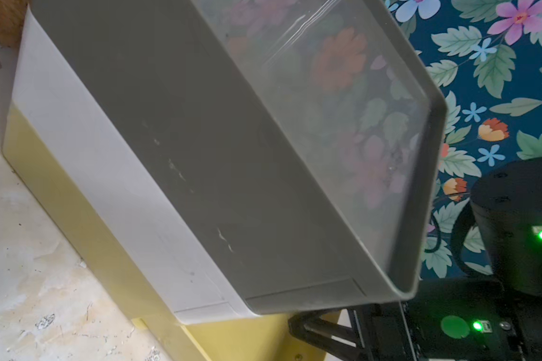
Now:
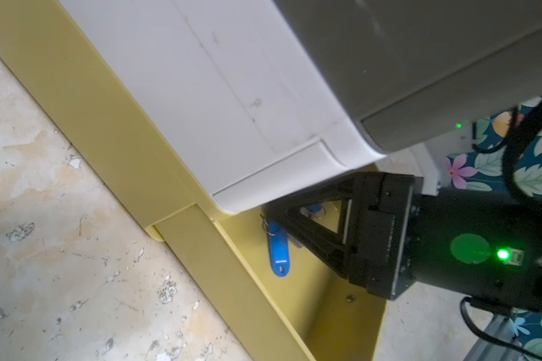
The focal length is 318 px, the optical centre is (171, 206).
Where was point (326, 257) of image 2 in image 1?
moved
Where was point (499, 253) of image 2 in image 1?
moved
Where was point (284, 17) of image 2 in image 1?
[201, 239]
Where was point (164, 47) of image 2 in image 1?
[141, 228]
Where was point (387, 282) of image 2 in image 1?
moved
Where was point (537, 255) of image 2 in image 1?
moved
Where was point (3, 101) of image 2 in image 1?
[33, 224]
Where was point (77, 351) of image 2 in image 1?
out of view
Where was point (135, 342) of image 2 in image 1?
out of view
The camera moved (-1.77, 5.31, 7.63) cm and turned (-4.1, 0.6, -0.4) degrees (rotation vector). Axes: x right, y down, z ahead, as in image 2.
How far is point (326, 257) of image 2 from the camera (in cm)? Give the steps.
Match in image 1: it moved, so can't triangulate
Depth by eye: about 21.2 cm
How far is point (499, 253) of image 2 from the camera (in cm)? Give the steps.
Match in image 1: it moved, so can't triangulate
Depth by eye: about 15.2 cm
